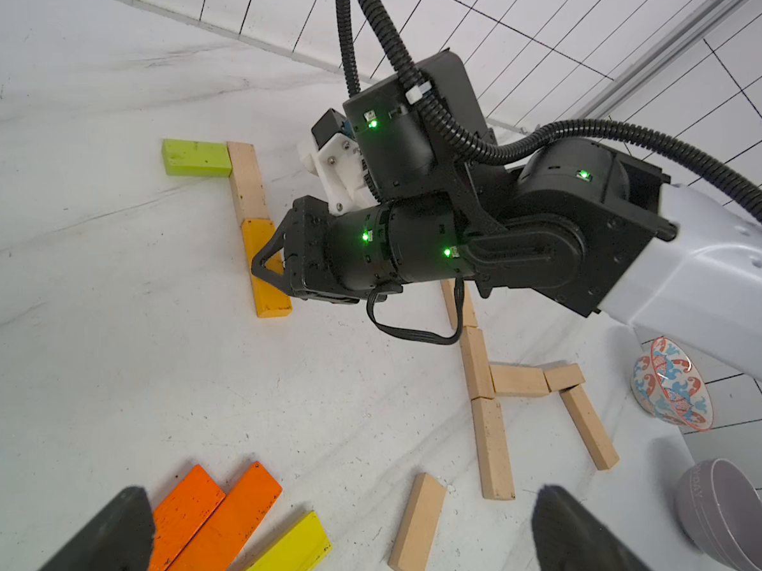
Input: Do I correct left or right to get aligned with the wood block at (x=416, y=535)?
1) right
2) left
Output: 1
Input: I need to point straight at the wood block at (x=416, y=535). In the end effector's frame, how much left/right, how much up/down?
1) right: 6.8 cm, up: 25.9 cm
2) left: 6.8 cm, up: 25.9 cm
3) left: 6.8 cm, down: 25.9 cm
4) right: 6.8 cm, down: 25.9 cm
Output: 4
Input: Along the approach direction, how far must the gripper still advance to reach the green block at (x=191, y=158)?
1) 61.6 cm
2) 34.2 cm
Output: 2
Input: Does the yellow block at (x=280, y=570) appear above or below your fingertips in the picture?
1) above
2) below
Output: 2
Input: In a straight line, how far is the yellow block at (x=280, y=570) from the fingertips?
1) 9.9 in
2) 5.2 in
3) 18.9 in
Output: 1
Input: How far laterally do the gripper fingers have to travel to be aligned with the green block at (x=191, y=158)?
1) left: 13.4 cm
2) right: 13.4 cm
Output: 1
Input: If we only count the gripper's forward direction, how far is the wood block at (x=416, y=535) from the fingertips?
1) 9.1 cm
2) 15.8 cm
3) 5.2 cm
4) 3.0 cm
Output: 2
